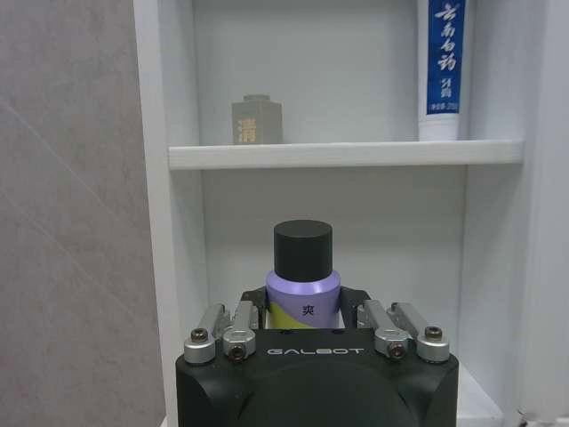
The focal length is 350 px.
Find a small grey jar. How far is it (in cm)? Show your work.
Location: (257, 119)
Edge pixels: (232, 119), (282, 119)
Size in the image = 282 - 232 = 50 px
Real size ~ 4.4 cm
Distance = focal length * real size / size in the image = 350 * 4.4 / 50 = 30.8 cm
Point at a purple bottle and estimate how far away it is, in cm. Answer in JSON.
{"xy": [304, 298], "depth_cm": 18.3}
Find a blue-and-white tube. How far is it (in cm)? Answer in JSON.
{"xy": [443, 67], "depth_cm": 28.9}
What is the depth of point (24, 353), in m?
0.39
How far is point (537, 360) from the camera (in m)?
0.25
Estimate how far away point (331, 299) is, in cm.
18.9
